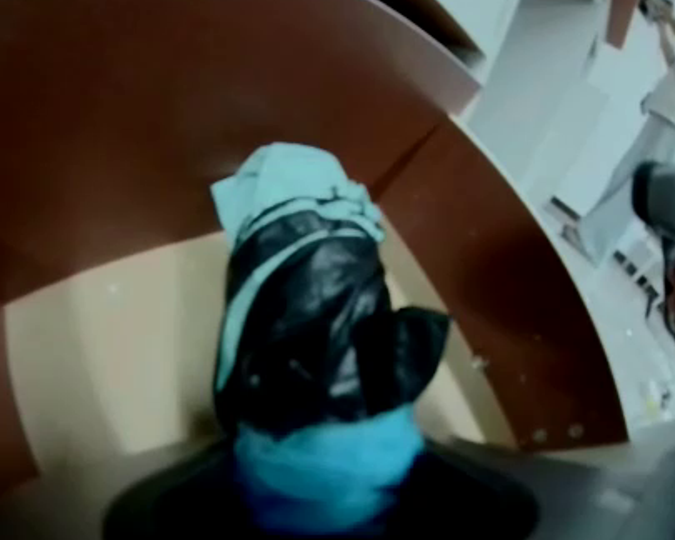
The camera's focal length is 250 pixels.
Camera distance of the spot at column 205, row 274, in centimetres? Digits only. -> 12.3
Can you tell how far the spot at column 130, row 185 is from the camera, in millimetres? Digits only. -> 81
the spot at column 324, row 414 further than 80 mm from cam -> No
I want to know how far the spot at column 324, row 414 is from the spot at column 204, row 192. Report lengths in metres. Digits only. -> 0.110
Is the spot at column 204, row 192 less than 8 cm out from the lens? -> No
